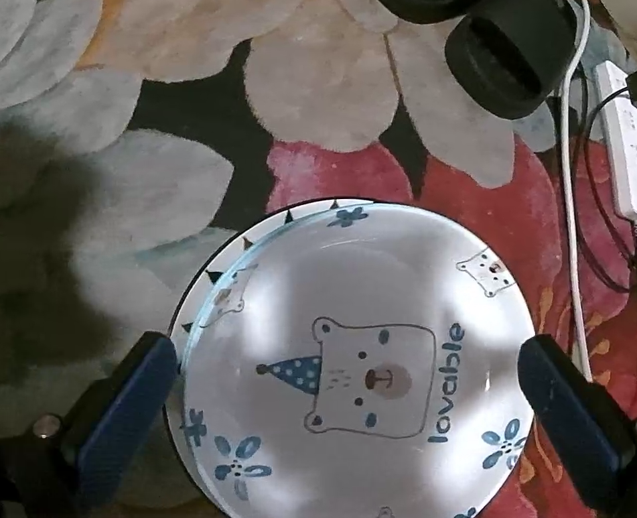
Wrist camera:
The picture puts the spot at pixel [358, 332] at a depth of 0.211 m.
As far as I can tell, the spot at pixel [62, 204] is 0.197 m from the camera.
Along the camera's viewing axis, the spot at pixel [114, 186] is 0.208 m out.
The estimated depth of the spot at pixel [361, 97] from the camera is 0.261 m.
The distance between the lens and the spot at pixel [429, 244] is 0.209 m.
